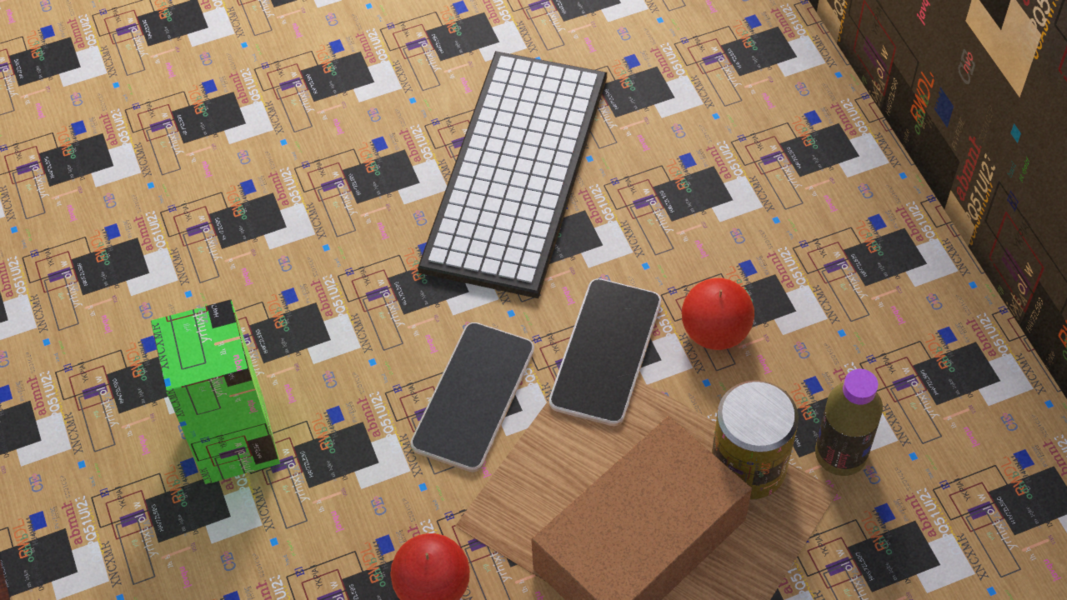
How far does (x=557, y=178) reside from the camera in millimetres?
1831

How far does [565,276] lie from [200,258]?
0.386m

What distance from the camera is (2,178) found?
186.8cm

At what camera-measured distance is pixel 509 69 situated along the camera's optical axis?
6.274ft

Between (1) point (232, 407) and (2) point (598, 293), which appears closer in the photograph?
(1) point (232, 407)

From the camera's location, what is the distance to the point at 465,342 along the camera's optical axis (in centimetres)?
173.6

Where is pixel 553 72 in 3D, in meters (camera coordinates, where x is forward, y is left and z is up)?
(1.908, -0.022, 0.254)

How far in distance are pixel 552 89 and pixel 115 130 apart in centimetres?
48.7

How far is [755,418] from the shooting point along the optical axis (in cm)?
156.6

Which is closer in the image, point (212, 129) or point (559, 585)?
point (559, 585)

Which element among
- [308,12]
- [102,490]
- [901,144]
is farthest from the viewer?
[308,12]

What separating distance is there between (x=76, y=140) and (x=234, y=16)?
238mm

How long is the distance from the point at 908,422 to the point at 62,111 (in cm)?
98.2

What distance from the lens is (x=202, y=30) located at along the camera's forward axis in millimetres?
1974

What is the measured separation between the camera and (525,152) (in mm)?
1850

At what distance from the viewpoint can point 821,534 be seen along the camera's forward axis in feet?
5.329

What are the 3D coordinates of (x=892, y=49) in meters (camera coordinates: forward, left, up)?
(1.808, -0.379, 0.264)
